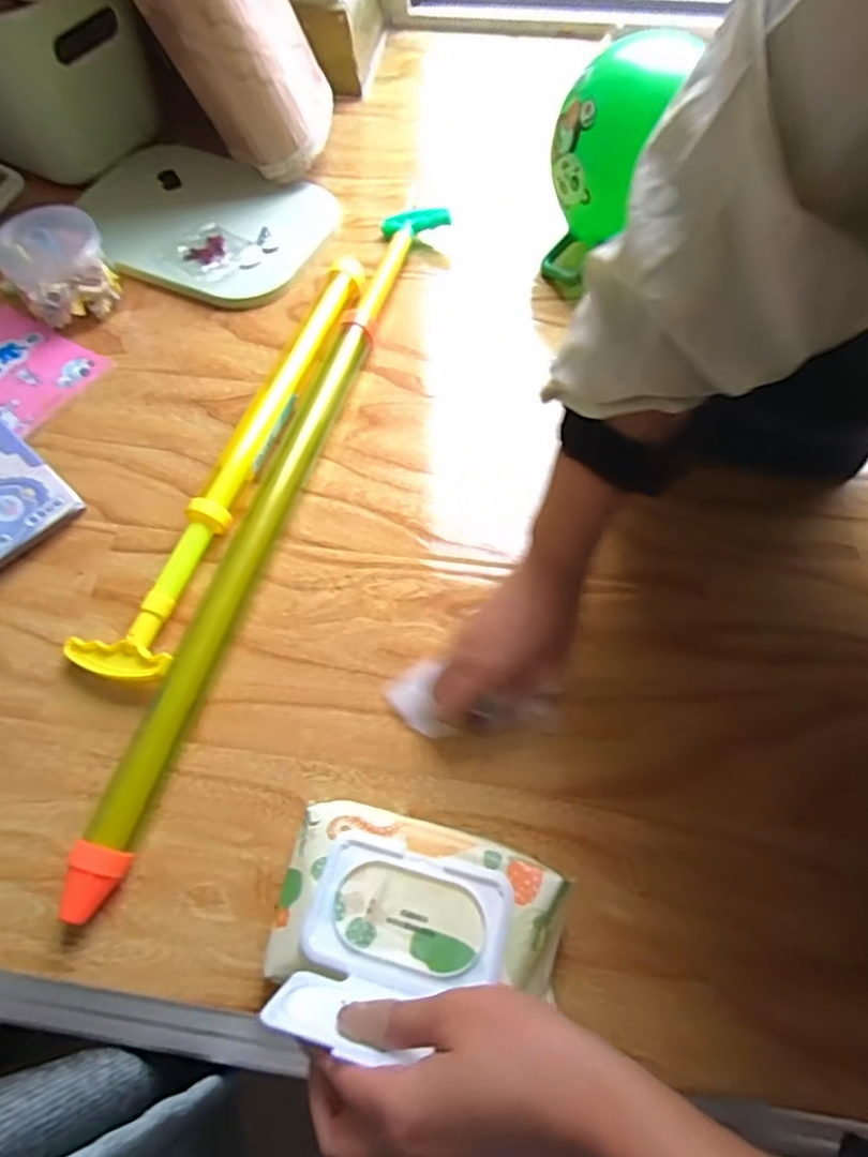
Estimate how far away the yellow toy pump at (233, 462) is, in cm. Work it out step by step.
Edges: (363, 271), (81, 671)
Real size ≈ 37.7 cm
Apparent size = √((363 − 81)² + (671 − 271)²) = 489 px
Focal length ≈ 630 px
Distance from the camera = focal length × real size / apparent size = 630 × 37.7 / 489 = 48.6 cm
